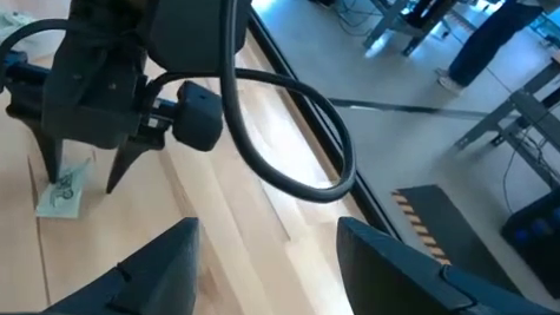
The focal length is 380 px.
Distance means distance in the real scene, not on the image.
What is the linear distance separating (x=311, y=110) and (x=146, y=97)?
0.352m

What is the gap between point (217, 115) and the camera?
0.297 metres

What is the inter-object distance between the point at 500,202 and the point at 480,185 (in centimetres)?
17.1

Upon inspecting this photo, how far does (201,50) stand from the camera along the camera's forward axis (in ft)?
0.653

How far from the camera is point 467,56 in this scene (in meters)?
3.436

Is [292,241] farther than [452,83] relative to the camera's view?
No

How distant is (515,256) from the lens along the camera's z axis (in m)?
2.373

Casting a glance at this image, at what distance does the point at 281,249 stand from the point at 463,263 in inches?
77.40

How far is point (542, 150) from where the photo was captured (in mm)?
2933

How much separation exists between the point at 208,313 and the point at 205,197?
0.383 feet

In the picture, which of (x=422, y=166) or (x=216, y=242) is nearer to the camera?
(x=216, y=242)

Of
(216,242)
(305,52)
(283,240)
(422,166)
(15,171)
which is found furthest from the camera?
(305,52)

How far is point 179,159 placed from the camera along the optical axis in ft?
1.295

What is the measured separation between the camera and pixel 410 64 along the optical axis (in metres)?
3.740

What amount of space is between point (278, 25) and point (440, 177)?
1.613m

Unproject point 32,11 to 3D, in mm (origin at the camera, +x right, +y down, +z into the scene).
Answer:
(-290, -172, 425)

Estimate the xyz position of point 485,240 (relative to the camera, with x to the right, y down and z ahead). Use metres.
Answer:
(1.190, 0.485, 2.339)

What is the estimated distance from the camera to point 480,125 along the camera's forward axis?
297.7 centimetres

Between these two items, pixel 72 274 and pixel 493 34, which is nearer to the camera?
pixel 72 274

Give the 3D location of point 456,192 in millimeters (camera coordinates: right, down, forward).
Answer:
(1121, 229, 2560)

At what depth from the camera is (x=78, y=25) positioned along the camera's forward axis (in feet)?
0.726

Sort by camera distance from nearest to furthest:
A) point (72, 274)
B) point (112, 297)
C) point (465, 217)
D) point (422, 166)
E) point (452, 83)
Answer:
point (112, 297), point (72, 274), point (465, 217), point (422, 166), point (452, 83)

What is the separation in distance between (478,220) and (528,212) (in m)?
0.260
